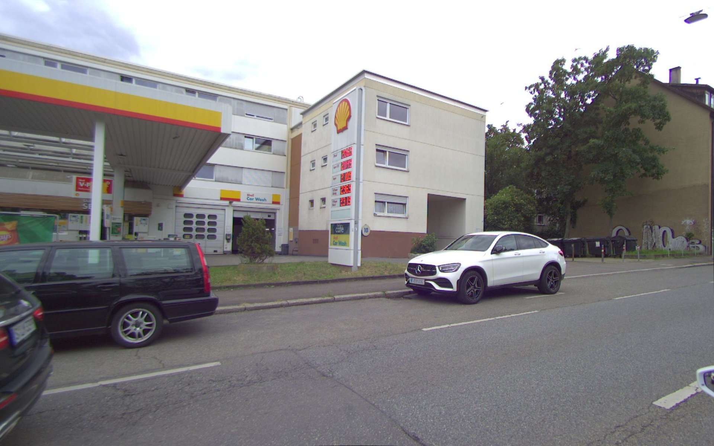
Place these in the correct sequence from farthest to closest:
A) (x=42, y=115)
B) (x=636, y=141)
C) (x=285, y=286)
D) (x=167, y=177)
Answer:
1. (x=636, y=141)
2. (x=167, y=177)
3. (x=42, y=115)
4. (x=285, y=286)

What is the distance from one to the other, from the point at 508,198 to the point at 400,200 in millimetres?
16238

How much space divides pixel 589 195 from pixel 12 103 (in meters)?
37.5

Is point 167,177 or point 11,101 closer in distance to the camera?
point 11,101

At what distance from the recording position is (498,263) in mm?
8596

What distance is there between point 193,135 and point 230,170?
54.9 feet

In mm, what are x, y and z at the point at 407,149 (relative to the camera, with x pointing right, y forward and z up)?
(2858, 22175, 4408)

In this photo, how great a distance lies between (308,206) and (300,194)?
1841mm

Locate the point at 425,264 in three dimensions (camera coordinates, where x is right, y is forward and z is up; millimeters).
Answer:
(1546, 8526, -873)

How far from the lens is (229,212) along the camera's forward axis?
29.3 m

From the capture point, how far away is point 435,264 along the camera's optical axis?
323 inches

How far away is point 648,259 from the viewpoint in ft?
65.0

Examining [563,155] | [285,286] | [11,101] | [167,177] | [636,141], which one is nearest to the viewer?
[285,286]

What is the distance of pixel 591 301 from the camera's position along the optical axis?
7.90m

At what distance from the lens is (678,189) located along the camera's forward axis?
27058mm

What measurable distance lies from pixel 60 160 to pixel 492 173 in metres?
36.7

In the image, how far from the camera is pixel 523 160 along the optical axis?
33140 mm

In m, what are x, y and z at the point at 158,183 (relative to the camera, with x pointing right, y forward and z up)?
(-14.74, 26.78, 2.96)

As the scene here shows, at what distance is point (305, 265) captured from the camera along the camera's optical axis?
1160 centimetres

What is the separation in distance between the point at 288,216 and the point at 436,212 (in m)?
12.6

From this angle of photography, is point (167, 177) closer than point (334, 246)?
No

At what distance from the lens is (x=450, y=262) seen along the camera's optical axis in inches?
321

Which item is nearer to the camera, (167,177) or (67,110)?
(67,110)
